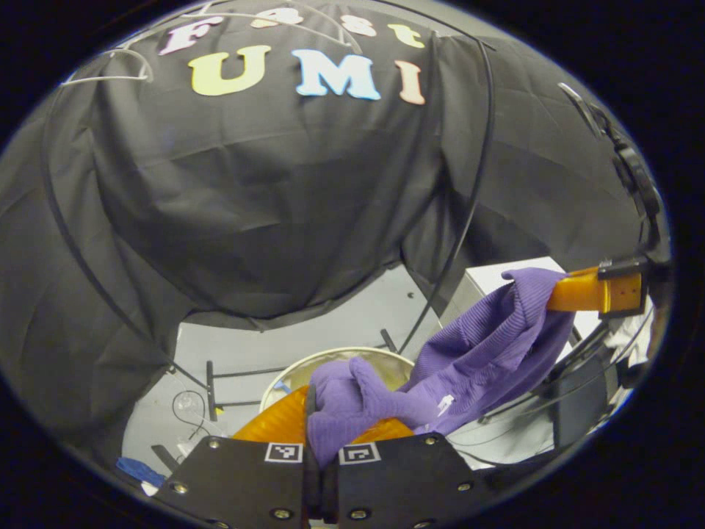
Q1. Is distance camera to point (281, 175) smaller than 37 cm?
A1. No

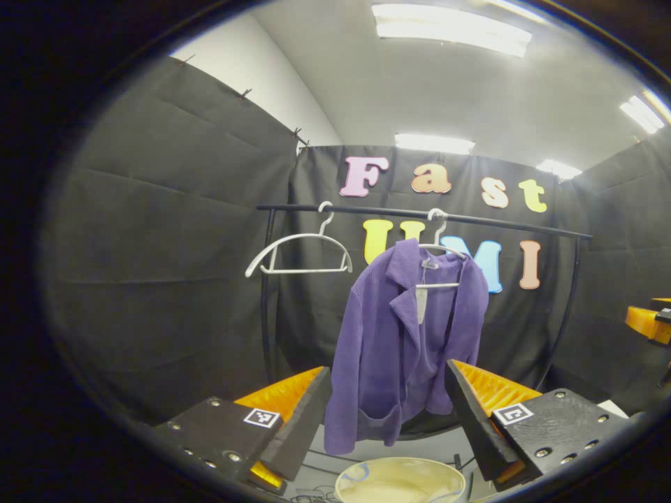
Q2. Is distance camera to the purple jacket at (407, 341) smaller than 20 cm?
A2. No

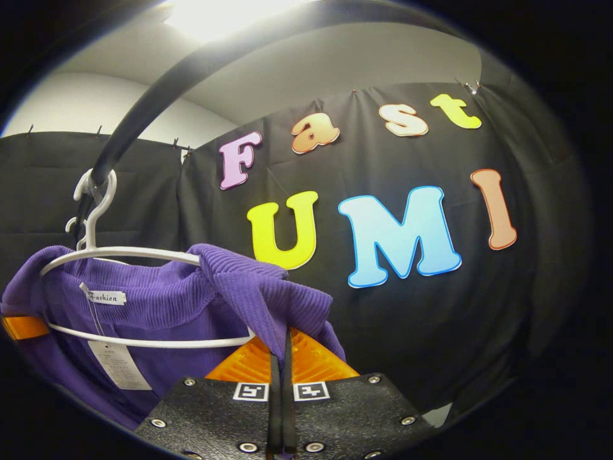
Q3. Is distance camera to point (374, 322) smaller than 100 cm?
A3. Yes

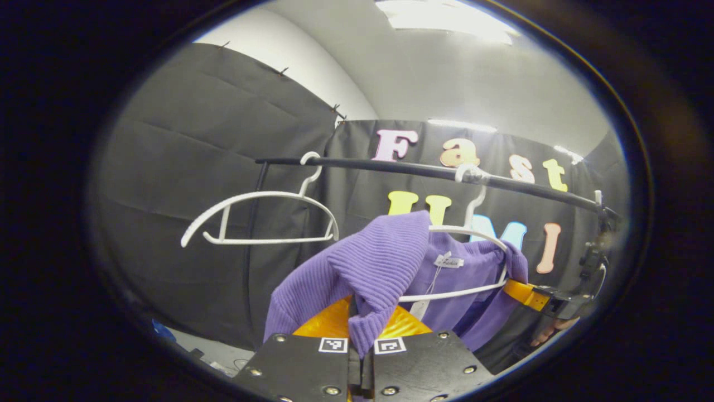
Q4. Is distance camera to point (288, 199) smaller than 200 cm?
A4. Yes

